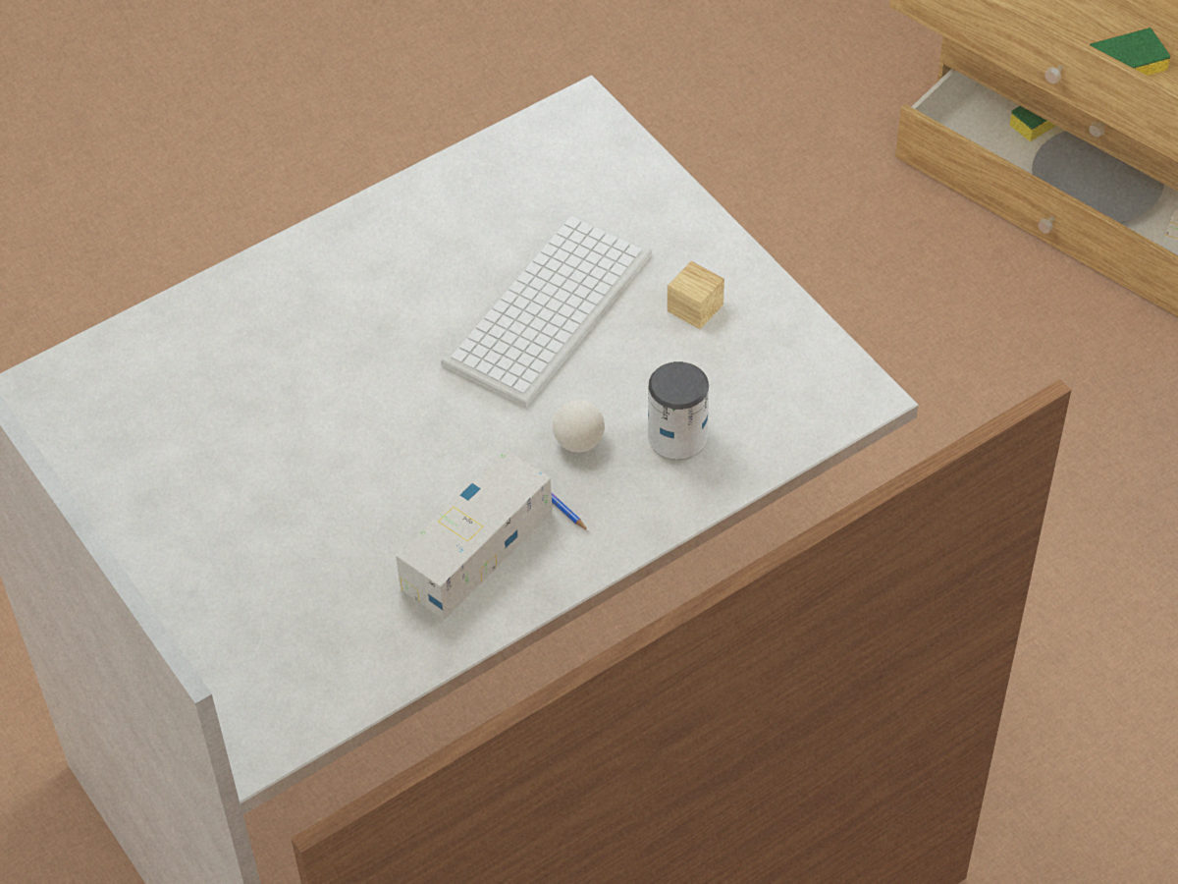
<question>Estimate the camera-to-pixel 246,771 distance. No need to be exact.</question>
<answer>9 ft</answer>
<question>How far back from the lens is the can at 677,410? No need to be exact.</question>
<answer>10 ft</answer>
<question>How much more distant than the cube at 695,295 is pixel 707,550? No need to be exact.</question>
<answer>3 ft</answer>
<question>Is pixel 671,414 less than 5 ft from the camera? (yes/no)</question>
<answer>No</answer>
